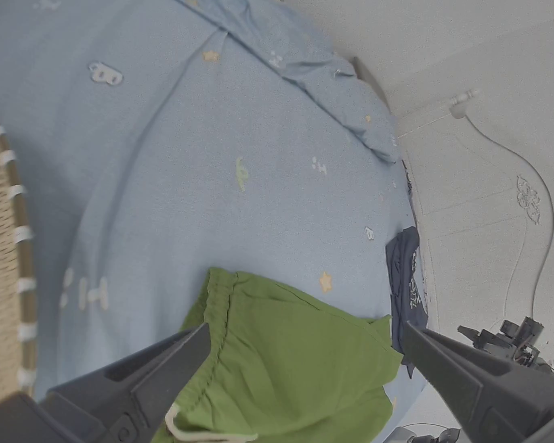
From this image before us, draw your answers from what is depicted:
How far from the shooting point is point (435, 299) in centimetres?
73.0

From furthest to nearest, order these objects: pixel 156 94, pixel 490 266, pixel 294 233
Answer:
pixel 490 266 > pixel 294 233 > pixel 156 94

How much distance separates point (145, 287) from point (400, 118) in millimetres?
1520

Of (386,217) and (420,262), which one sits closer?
(386,217)

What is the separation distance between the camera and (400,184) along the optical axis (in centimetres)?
86.0

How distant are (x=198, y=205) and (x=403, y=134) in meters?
1.318

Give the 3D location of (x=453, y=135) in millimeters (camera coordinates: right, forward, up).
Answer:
(926, 835, 475)

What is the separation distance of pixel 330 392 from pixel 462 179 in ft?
3.519

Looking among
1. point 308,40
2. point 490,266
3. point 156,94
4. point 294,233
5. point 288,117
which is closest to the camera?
point 156,94

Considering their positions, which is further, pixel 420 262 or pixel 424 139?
pixel 424 139

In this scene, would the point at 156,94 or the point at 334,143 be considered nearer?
the point at 156,94

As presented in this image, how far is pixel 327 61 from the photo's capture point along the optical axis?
51.7 cm

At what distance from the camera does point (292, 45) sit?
43.2 centimetres

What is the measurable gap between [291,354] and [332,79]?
66.2cm

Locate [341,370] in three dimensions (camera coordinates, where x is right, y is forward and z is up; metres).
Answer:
(0.089, 0.255, -0.220)

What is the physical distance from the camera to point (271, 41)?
40.3 cm

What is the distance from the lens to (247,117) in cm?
33.5

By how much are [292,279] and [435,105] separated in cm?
138.0

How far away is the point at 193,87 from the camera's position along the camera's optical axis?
275mm

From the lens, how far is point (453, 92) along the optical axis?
90.5 centimetres

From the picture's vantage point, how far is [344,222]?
0.443 meters

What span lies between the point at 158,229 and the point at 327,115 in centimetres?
52.9

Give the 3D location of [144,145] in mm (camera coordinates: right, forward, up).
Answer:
(-152, 213, 86)
